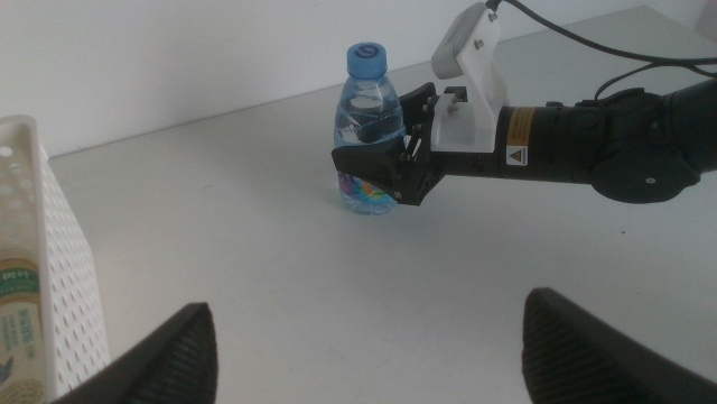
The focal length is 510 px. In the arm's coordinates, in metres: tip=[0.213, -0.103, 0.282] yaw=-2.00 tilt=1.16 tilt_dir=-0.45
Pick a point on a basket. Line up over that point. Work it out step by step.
Basket: at (40, 230)
Spot straight below the gripper: below the image
Gap right in the image: about -0.194 m
Gap up in the image: about 0.149 m
Image right, in the arm's axes = (cos(yaw), sin(yaw)) = (cos(-2.00), sin(-2.00)) = (-0.416, -0.909)
Image up, in the arm's axes = (-sin(yaw), cos(yaw)) = (0.909, -0.416)
Move = gap right * image right + gap up * image up = -0.194 * (-0.416, -0.909) + 0.149 * (0.909, -0.416) = (0.216, 0.114) m
Goal = tip + move = (0.213, -0.103) + (0.216, 0.114) = (0.429, 0.011) m
Distance to move = sqrt(0.216^2 + 0.114^2) = 0.244 m
Lined up to begin with (within 0.02 m)? 0.244 >= 0.02, so no
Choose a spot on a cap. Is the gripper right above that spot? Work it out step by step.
Cap: at (366, 52)
Spot straight below the gripper: below the image
Gap right in the image: about 0.009 m
Gap up in the image: about 0.302 m
Image right, in the arm's axes = (cos(yaw), sin(yaw)) = (cos(-2.00), sin(-2.00)) = (-0.416, -0.909)
Image up, in the arm's axes = (-sin(yaw), cos(yaw)) = (0.909, -0.416)
Move = gap right * image right + gap up * image up = 0.009 * (-0.416, -0.909) + 0.302 * (0.909, -0.416) = (0.271, -0.134) m
Goal = tip + move = (0.213, -0.103) + (0.271, -0.134) = (0.484, -0.237) m
Distance to move = sqrt(0.271^2 + (-0.134)^2) = 0.302 m
Lined up (within 0.02 m)? 0.302 >= 0.02, so no
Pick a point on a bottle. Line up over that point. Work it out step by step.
Bottle: at (370, 112)
Spot straight below the gripper: below the image
Gap right in the image: about 0.013 m
Gap up in the image: about 0.285 m
Image right, in the arm's axes = (cos(yaw), sin(yaw)) = (cos(-2.00), sin(-2.00)) = (-0.416, -0.909)
Image up, in the arm's axes = (-sin(yaw), cos(yaw)) = (0.909, -0.416)
Move = gap right * image right + gap up * image up = 0.013 * (-0.416, -0.909) + 0.285 * (0.909, -0.416) = (0.254, -0.130) m
Goal = tip + move = (0.213, -0.103) + (0.254, -0.130) = (0.467, -0.233) m
Distance to move = sqrt(0.254^2 + (-0.130)^2) = 0.285 m
Lined up to begin with (within 0.02 m)? 0.285 >= 0.02, so no
